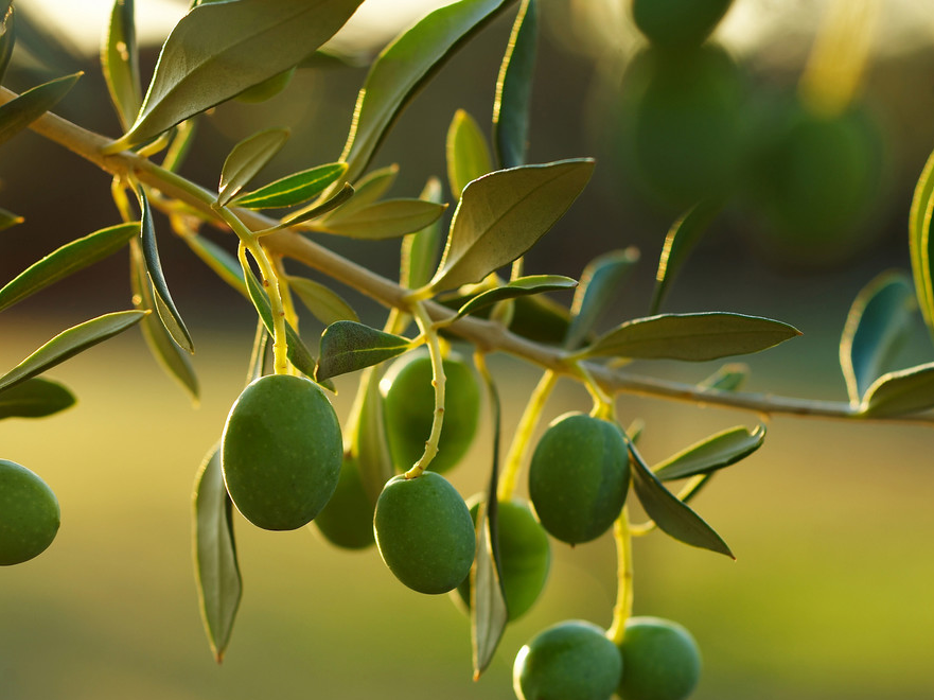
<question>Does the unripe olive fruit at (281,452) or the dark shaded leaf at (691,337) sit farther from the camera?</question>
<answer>dark shaded leaf</answer>
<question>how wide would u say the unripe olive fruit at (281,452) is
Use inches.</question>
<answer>0.6</answer>
